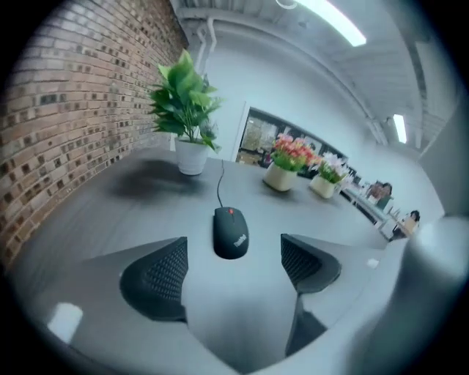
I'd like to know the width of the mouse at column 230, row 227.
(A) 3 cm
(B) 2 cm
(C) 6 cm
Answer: (C) 6 cm
